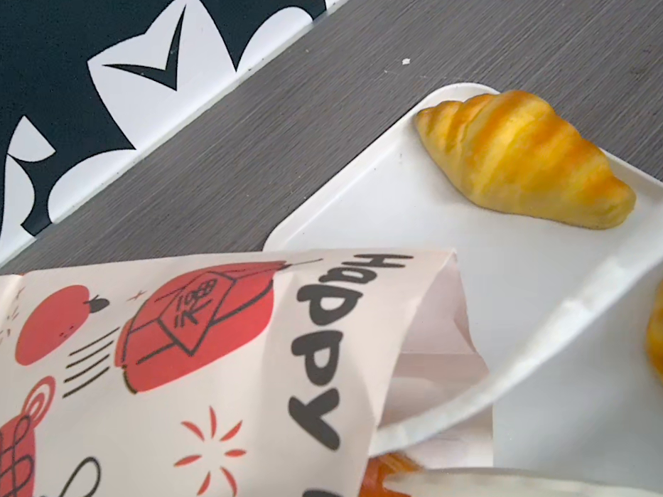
Estimate the physical length of the yellow croissant near x=507, y=149 from the picture.
Tip to tip, the yellow croissant near x=507, y=149 measures about 12.2 cm.
Distance of the white rectangular tray near x=592, y=422 from the lens?
The camera depth at the white rectangular tray near x=592, y=422 is 25.8 cm.
